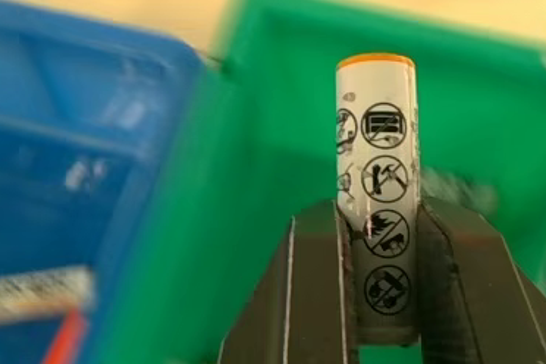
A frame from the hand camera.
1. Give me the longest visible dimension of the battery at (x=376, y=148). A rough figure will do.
4 cm
